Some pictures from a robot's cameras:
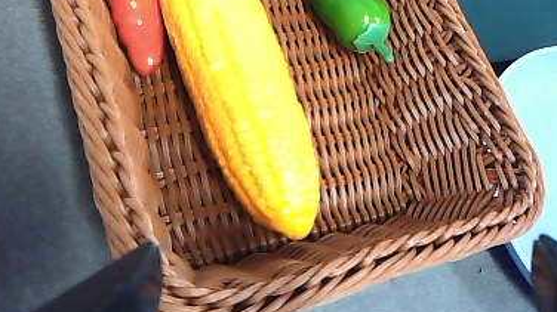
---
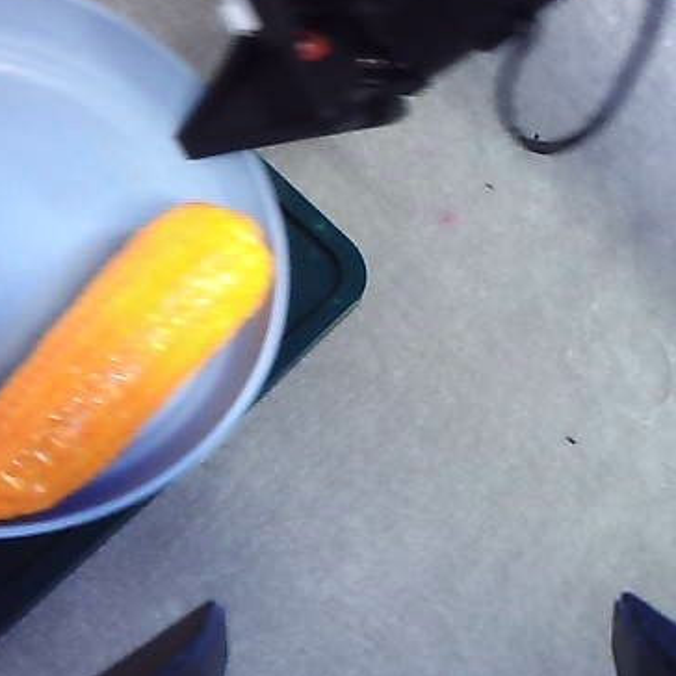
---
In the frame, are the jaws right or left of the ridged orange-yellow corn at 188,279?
Right
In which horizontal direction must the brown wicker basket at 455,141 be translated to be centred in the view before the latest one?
Left
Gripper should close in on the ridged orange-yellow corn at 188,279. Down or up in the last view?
Up
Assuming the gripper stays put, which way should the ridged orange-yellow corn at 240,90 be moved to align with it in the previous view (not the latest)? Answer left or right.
Right
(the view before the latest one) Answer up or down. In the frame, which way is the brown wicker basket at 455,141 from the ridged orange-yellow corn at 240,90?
Down
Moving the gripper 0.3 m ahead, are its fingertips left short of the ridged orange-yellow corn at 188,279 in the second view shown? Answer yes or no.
No
